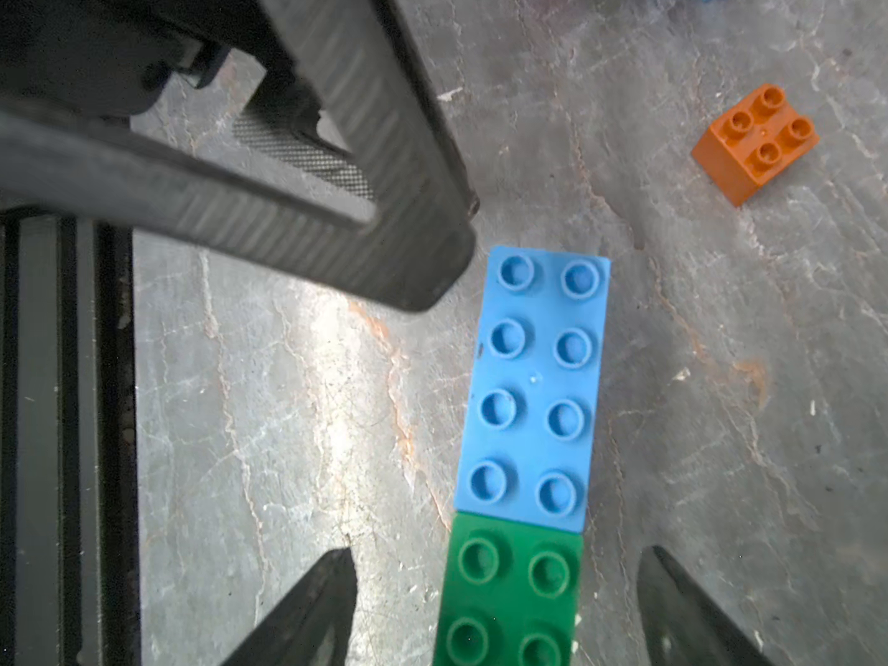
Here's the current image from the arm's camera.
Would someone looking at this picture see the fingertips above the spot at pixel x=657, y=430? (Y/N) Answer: N.
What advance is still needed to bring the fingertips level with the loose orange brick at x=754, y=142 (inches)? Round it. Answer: The loose orange brick at x=754, y=142: 5 in.
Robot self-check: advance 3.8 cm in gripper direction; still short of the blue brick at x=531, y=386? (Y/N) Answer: N
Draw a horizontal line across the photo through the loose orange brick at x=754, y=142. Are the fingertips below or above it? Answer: In the photo, the fingertips are below the loose orange brick at x=754, y=142.
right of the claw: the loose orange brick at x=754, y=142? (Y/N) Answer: Y
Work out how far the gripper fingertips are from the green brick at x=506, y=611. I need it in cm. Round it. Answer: 1 cm from the fingertips.
